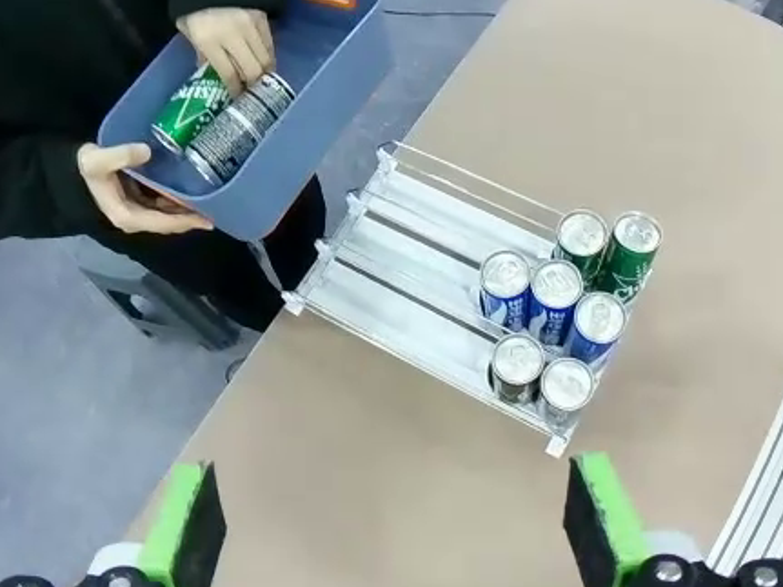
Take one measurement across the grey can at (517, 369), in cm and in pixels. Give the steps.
True size ≈ 4.8 cm
Opposite edges: (492, 364), (540, 374)
Size in pixels = √((540 - 492)² + (374 - 364)²) = 49 px
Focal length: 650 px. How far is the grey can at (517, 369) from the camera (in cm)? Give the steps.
Depth = focal length · true size / size in pixels = 650 · 4.8 / 49 = 63.7 cm
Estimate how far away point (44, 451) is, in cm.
173.1
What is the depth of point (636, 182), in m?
0.81
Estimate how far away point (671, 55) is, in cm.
88.4
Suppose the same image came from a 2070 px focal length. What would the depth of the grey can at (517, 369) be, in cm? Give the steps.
Depth = focal length · true size / size in pixels = 2070 · 4.8 / 49 = 202.8 cm
